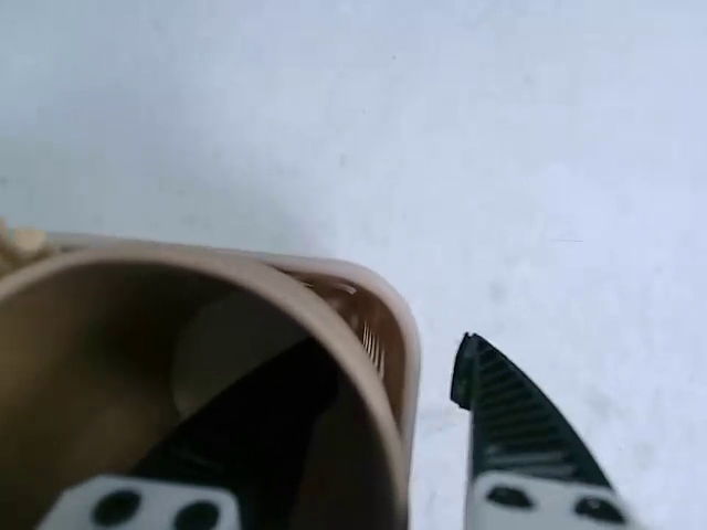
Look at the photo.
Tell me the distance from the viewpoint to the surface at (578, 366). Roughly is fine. 23 centimetres, roughly.
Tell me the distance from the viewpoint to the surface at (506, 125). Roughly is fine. 23 centimetres, roughly.
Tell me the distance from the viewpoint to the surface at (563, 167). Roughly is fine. 23 centimetres, roughly.
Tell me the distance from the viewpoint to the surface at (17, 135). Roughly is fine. 24 centimetres, roughly.
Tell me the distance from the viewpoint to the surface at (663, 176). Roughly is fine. 23 centimetres, roughly.
